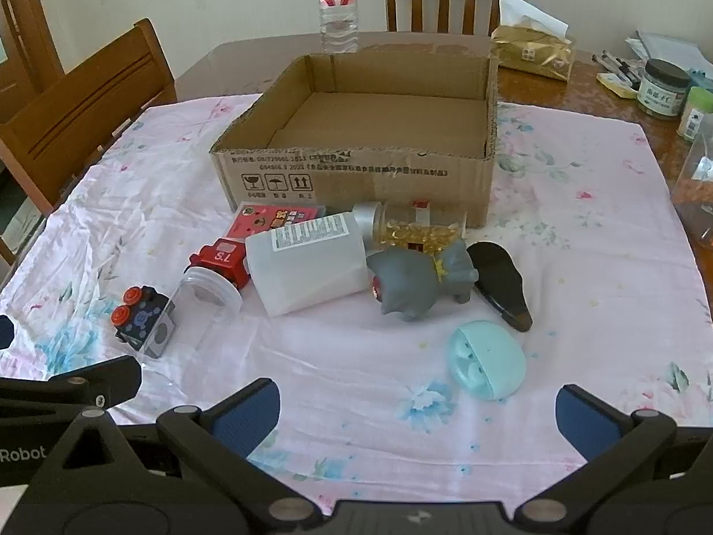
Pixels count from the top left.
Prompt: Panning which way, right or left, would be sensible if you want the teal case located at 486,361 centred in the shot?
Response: Right.

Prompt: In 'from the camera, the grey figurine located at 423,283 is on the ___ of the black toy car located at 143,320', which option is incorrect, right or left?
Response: Left.

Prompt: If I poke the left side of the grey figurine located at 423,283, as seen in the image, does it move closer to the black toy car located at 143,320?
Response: No.

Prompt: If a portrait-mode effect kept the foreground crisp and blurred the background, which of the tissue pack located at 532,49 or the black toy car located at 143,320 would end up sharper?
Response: The black toy car.

